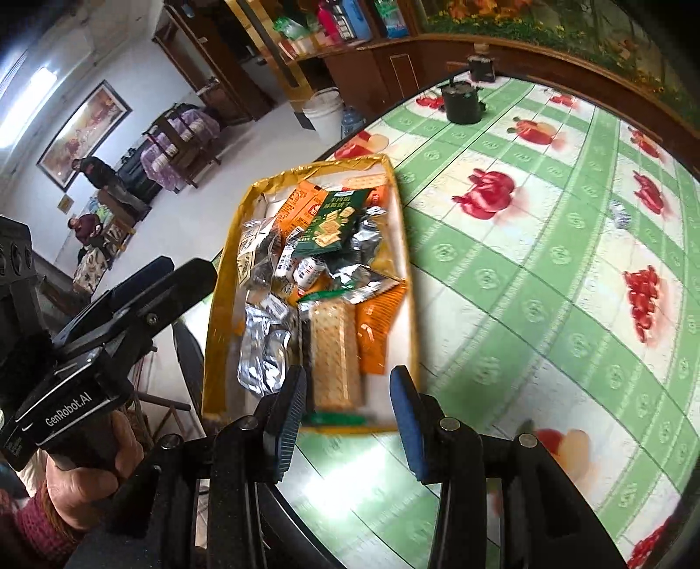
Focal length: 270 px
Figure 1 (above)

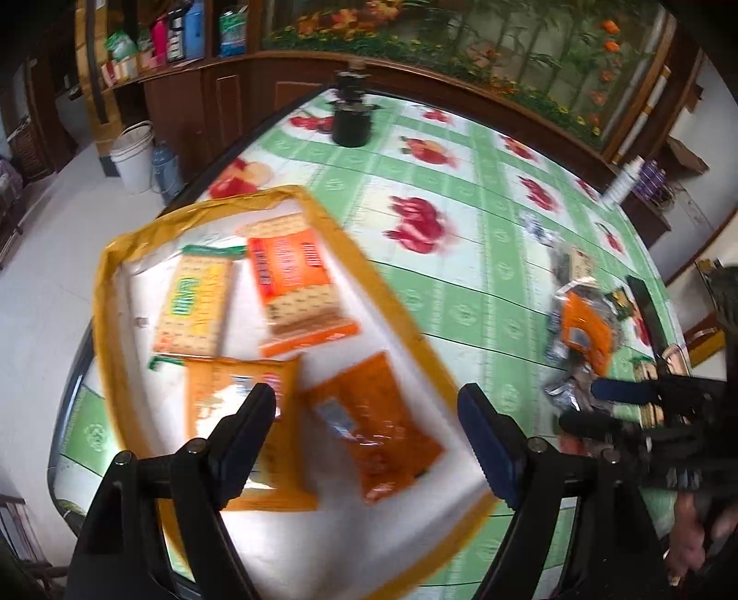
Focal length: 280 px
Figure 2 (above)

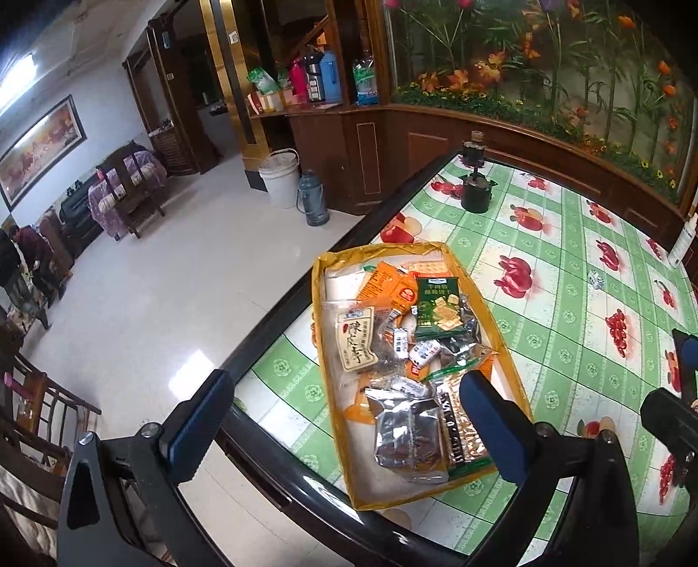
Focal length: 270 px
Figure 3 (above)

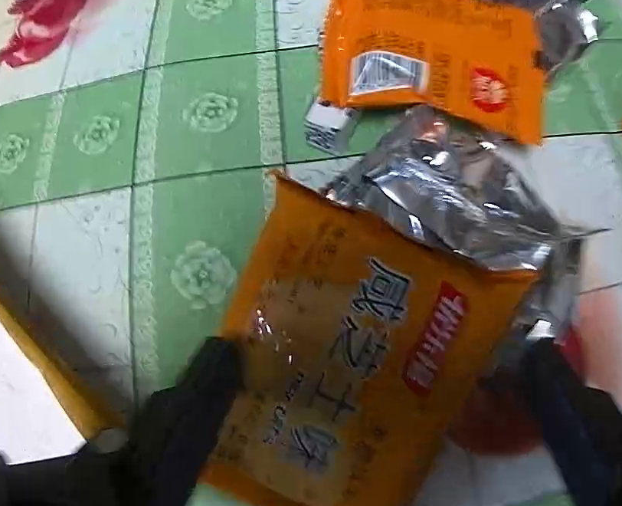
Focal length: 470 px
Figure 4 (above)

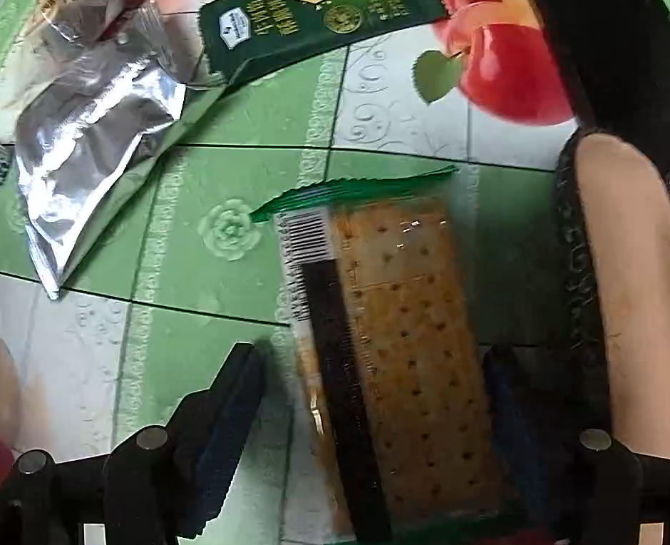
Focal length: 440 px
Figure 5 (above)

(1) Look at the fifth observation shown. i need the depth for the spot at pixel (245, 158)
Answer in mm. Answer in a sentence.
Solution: I'd say 135 millimeters.
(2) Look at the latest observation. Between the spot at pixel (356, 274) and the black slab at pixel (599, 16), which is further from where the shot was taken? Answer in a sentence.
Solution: The black slab at pixel (599, 16) sits farther back.
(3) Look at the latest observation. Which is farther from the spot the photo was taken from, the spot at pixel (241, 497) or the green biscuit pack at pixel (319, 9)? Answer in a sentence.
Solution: I'd go with the green biscuit pack at pixel (319, 9).
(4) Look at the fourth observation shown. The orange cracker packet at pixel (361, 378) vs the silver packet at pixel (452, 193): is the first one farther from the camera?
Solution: No
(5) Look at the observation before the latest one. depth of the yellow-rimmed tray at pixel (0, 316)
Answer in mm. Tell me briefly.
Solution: 122 millimeters, roughly.
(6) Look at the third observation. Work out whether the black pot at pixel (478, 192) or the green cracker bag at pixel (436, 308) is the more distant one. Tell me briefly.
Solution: The black pot, I'd say.
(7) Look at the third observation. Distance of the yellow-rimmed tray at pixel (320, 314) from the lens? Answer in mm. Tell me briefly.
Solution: About 293 millimeters.
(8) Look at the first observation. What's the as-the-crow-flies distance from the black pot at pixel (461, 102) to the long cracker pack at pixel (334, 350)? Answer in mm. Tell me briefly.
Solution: approx 385 millimeters
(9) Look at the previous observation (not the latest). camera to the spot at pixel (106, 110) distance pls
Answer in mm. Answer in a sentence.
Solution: The camera is 184 millimeters from the spot at pixel (106, 110).
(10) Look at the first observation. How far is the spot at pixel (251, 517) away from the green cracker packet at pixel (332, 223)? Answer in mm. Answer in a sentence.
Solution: The distance is about 220 millimeters.
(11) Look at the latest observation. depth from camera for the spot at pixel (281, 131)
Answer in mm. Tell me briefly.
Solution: About 136 millimeters from the camera.
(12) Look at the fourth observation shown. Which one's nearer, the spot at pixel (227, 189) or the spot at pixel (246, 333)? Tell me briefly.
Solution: The spot at pixel (246, 333), by the look of it.
